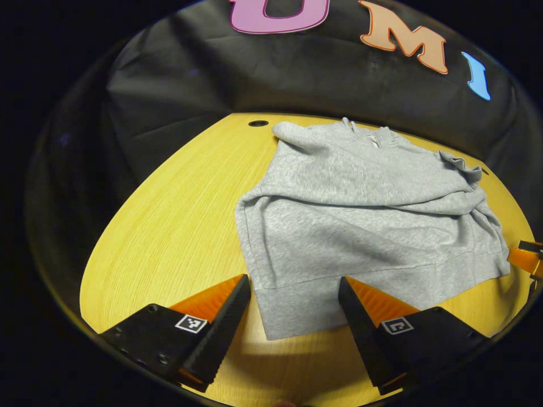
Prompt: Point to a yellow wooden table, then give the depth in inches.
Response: x=170, y=237, 7.3 inches

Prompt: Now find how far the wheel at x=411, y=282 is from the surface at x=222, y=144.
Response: I can't see the wheel here.

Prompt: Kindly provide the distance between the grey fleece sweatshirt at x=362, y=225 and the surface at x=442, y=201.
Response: Around 5.3 inches, point to point.

